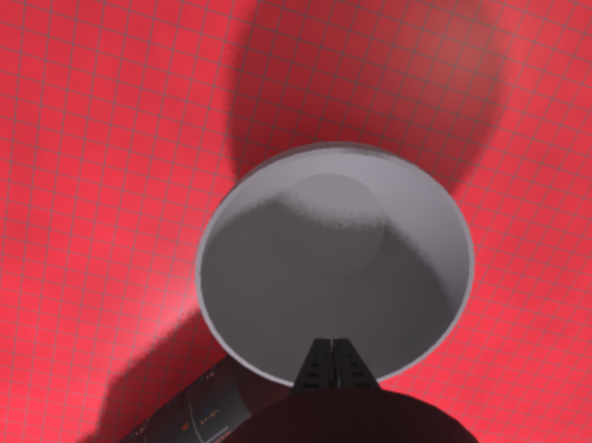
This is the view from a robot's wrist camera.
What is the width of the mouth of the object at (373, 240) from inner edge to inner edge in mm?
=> 124
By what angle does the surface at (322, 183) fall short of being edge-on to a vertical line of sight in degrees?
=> 90
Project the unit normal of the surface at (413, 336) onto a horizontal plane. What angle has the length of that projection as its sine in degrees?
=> 80
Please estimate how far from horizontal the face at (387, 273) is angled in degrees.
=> 48
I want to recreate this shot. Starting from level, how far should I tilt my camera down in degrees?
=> 65
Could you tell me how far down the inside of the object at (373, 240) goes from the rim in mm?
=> 56
